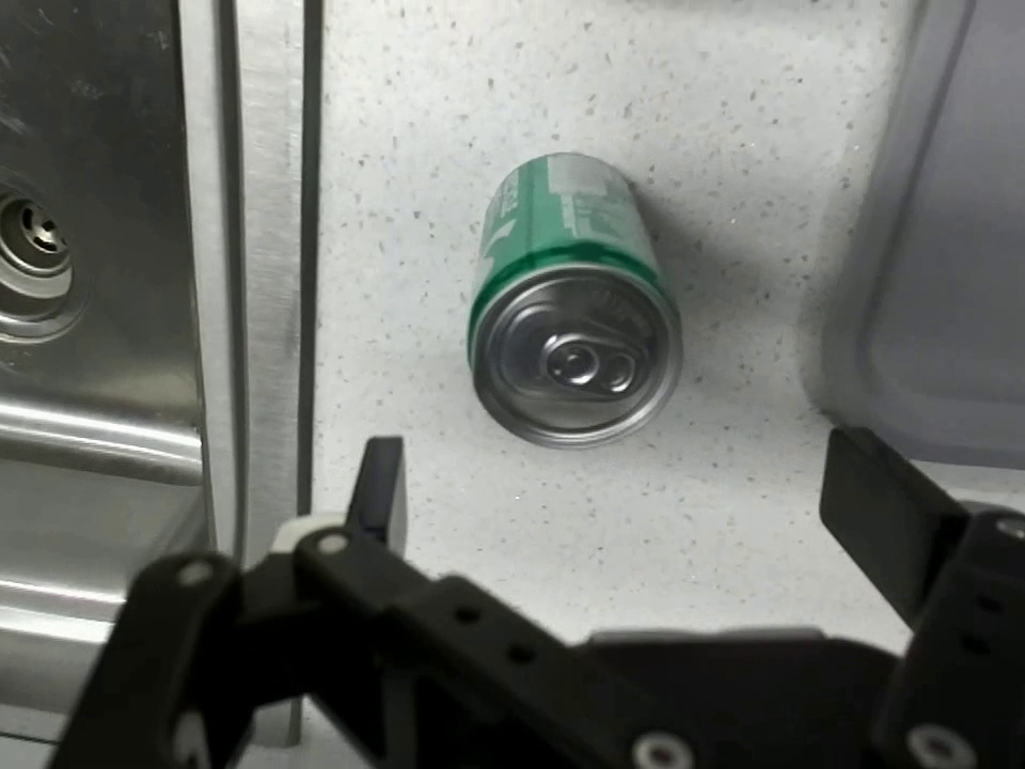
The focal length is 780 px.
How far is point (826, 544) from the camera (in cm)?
35.2
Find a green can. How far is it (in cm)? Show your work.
Location: (572, 334)
Opposite edges: (470, 317), (665, 284)
Span in pixels = sqrt((665 - 470)^2 + (317 - 284)^2) = 198 px
True span ≈ 4.9 cm
Depth = focal length * true span / span in pixels = 780 * 4.9 / 198 = 19.3 cm
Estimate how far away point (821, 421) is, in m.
0.321
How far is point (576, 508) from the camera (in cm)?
35.6
